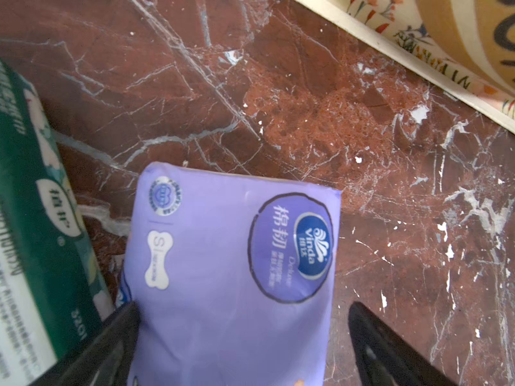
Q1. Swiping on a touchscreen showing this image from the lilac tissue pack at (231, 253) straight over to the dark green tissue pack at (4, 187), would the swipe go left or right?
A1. left

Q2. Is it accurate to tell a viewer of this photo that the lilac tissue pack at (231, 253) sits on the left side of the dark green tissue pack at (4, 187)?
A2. no

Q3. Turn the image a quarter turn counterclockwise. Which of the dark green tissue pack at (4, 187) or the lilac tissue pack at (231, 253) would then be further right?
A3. the lilac tissue pack

